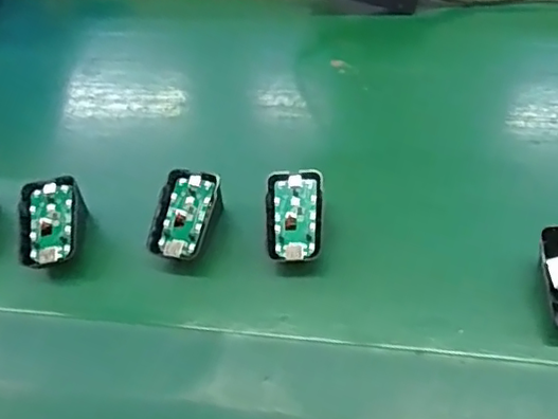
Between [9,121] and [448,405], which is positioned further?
[9,121]

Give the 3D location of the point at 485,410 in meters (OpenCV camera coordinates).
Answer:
(0.128, 0.124, 0.361)

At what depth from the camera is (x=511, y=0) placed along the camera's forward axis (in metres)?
0.597

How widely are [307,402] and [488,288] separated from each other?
153 millimetres

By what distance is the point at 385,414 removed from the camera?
37.8 centimetres

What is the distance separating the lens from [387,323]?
1.406 ft

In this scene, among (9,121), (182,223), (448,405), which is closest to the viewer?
(448,405)

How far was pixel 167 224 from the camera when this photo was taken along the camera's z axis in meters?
0.476

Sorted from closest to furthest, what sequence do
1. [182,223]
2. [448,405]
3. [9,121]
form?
1. [448,405]
2. [182,223]
3. [9,121]

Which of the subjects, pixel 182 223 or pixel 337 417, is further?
pixel 182 223

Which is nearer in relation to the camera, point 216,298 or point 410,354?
point 410,354

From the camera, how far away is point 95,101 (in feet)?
2.015

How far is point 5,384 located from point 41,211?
132 millimetres

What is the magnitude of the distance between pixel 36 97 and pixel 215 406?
0.566 meters

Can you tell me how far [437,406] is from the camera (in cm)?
37.0

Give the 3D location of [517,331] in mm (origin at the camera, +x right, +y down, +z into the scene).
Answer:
(166, 86, 402)

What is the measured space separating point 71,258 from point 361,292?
232 millimetres

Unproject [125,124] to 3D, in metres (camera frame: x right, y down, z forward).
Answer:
(-0.143, -0.082, 0.593)

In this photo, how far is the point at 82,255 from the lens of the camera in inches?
20.06

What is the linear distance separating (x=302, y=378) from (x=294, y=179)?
0.146 meters

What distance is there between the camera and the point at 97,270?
1.658ft

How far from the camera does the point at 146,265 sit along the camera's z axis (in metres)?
0.502

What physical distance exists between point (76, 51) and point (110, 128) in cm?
27.3
